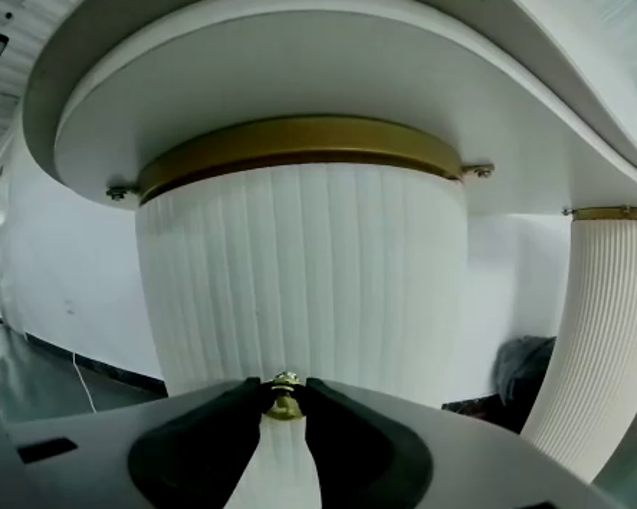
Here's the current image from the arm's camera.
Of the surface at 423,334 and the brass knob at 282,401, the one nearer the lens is the brass knob at 282,401.
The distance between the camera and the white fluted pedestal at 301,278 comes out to eleven centimetres.
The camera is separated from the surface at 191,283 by eleven centimetres.
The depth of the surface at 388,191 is eleven centimetres.
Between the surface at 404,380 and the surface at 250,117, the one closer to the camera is the surface at 250,117.
